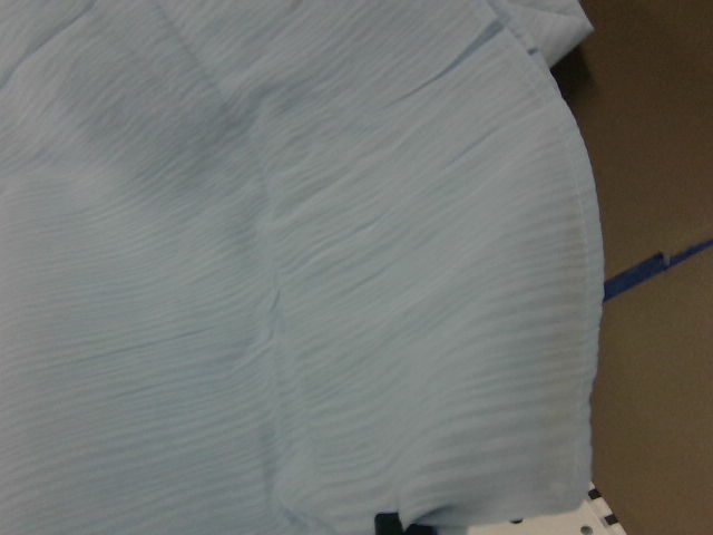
(1) I want the one farther from the camera, the spot at (624, 21) or the spot at (668, 499).
Solution: the spot at (668, 499)
(2) What is the depth value of the spot at (644, 294)?
Solution: 0.275 m
(3) checking depth order, the spot at (635, 55) or the spot at (612, 487) nearer the camera?
Solution: the spot at (635, 55)
(4) What depth does the camera see the spot at (672, 461) at?
Solution: 0.289 m
